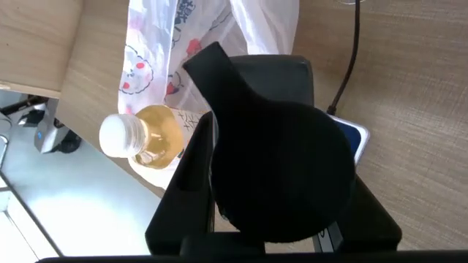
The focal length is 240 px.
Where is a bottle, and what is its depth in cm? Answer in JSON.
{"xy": [147, 136], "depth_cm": 22.3}
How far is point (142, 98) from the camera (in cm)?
35.8
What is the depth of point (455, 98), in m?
0.237
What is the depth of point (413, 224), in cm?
24.3
